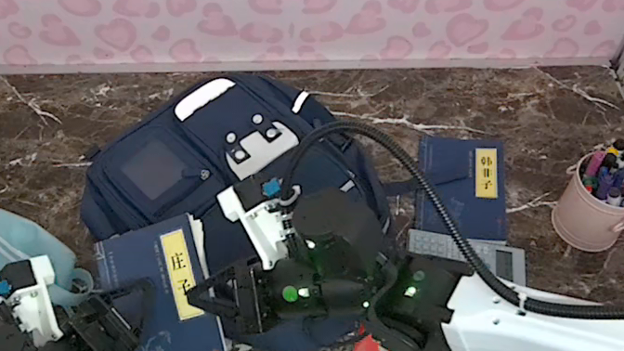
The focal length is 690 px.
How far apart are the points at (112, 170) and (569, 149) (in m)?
0.721
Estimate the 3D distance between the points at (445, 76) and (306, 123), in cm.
30.0
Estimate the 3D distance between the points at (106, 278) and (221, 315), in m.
0.153
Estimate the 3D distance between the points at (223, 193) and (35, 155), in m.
0.528
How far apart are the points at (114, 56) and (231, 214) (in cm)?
64.4
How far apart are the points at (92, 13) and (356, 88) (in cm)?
46.9
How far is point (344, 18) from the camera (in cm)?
119.4
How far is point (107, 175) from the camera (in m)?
1.010
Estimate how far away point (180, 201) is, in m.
0.987
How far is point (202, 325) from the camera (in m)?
0.725
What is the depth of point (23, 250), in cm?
95.2
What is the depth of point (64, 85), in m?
1.216
